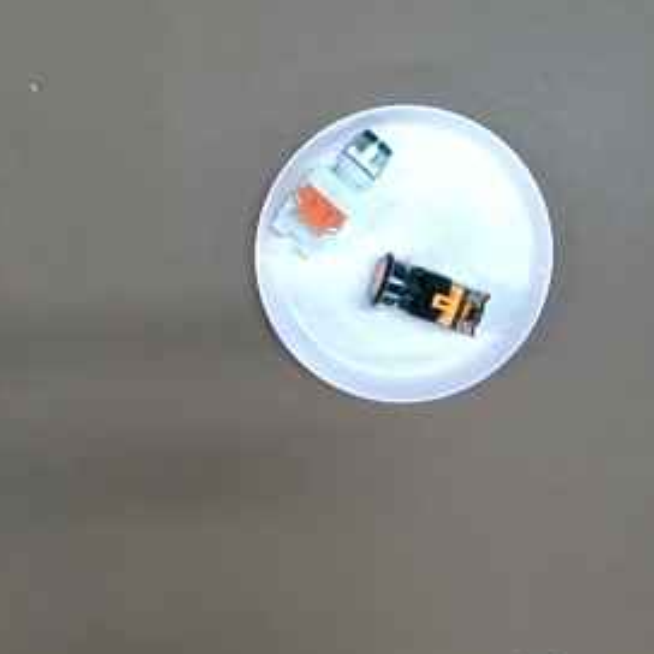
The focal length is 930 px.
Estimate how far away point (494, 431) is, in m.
0.609
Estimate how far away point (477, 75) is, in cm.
57.8
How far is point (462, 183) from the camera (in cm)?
58.5
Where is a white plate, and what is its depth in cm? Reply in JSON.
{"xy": [455, 207], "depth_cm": 58.8}
